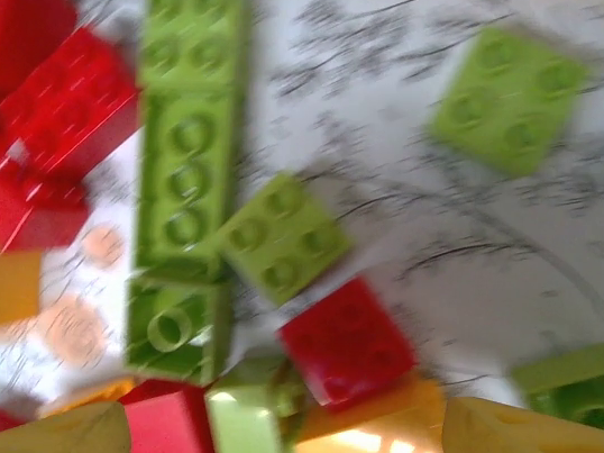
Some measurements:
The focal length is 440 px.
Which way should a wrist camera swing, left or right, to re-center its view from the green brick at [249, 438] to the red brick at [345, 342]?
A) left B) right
B
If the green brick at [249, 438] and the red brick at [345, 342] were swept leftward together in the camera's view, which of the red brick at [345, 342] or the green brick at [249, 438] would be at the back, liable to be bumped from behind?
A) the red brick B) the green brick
A
